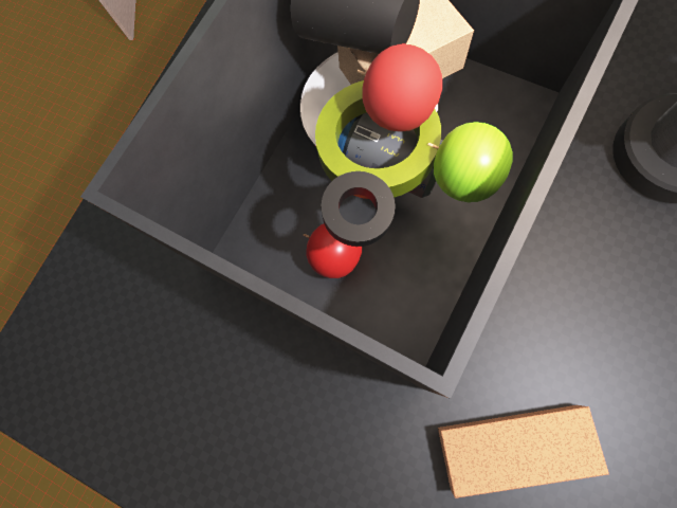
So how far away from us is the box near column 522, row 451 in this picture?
Looks like 441 millimeters.

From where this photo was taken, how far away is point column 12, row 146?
Point column 12, row 146 sits about 1625 millimeters away.

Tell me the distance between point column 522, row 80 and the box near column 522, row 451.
The distance is about 426 millimeters.

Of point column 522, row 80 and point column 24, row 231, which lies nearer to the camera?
The nearer one is point column 522, row 80.

